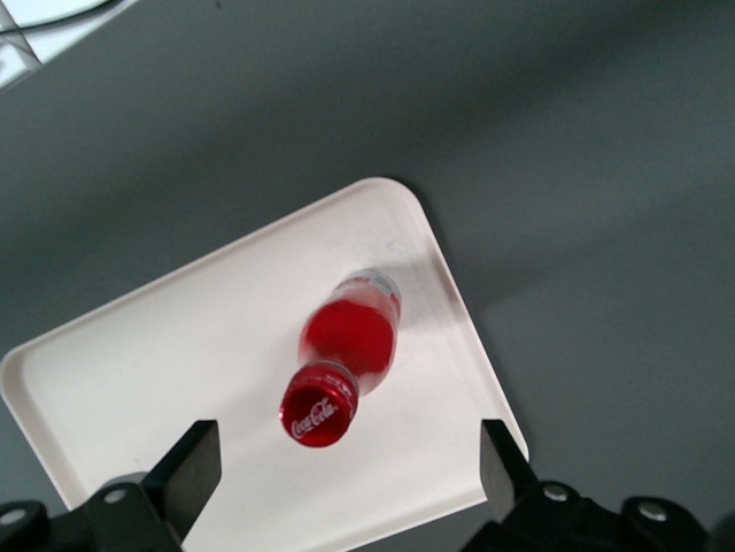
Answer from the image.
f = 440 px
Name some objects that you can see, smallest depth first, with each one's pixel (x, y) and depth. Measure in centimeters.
red Coca-Cola bottle: [347, 345]; 21.2 cm
white plastic tray: [100, 397]; 36.0 cm

